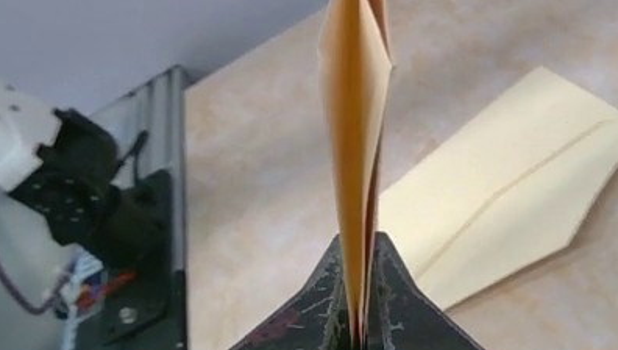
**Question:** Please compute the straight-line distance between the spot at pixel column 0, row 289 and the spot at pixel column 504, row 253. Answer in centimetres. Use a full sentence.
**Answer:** A string stretched from the spot at pixel column 0, row 289 to the spot at pixel column 504, row 253 would measure 55.8 centimetres.

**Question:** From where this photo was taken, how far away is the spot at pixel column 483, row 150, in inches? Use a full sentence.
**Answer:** Measured from the camera, the spot at pixel column 483, row 150 is 20.7 inches away.

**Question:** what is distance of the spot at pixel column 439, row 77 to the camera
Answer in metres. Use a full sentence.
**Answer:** In this image, the depth of the spot at pixel column 439, row 77 is roughly 0.609 metres.

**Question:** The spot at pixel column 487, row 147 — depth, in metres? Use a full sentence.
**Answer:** The camera sees the spot at pixel column 487, row 147 at a depth of 0.524 metres.

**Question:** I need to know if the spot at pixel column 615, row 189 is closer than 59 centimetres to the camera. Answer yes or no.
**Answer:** yes

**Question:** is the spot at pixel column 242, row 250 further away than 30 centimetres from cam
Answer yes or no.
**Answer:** yes

